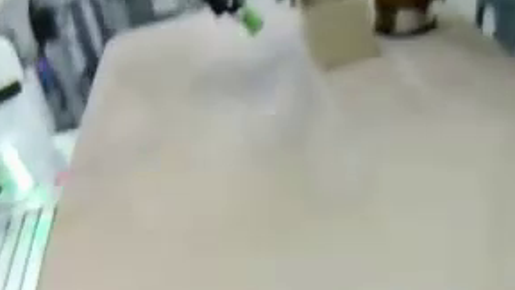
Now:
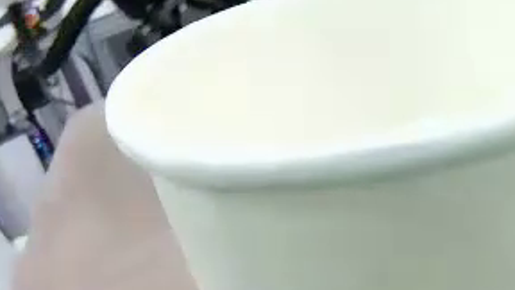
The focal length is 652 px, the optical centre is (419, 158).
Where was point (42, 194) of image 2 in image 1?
[91, 92]
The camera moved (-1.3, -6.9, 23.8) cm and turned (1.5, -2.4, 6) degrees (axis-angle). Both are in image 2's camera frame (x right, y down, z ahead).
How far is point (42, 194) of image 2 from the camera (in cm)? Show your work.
Match in image 1: (91, 92)
Lens distortion: too large to triangulate
Depth by eye ≈ 71.4 cm
